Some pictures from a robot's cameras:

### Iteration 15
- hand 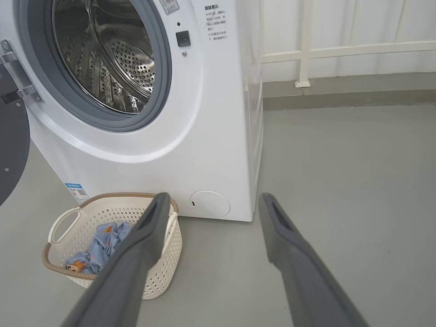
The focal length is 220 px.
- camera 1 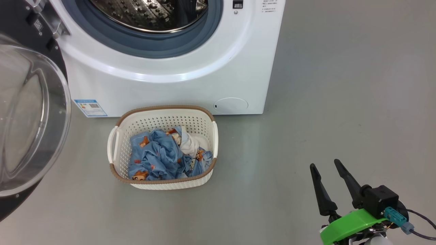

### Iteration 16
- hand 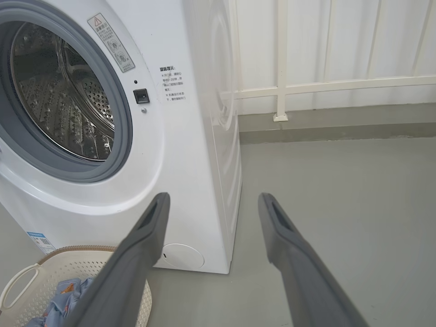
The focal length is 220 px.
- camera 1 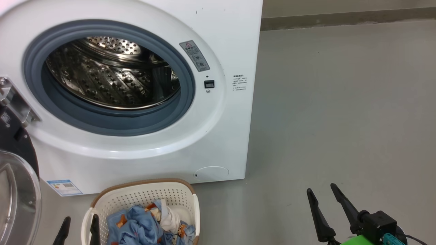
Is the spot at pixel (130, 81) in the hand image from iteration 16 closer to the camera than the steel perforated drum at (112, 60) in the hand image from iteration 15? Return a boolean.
True

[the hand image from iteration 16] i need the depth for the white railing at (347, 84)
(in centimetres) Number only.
102.5


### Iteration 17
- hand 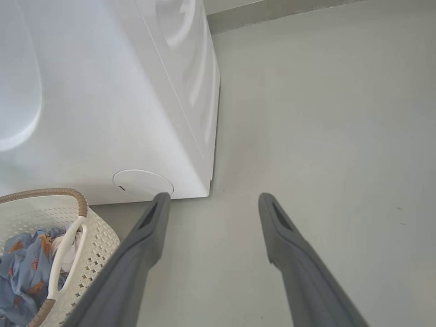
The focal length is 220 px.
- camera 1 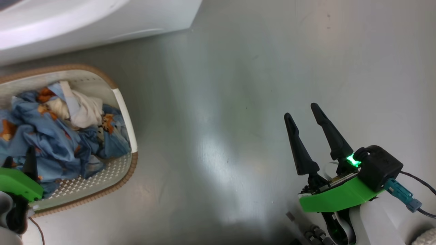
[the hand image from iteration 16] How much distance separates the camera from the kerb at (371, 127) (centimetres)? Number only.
104.0

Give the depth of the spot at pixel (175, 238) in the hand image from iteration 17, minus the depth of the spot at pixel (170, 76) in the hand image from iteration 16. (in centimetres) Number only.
10.2

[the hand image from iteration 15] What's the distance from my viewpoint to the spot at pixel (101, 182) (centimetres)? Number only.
60.8

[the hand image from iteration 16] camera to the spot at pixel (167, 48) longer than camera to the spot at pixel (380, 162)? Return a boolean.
False

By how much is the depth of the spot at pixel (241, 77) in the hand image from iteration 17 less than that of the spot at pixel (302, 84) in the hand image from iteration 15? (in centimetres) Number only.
48.5

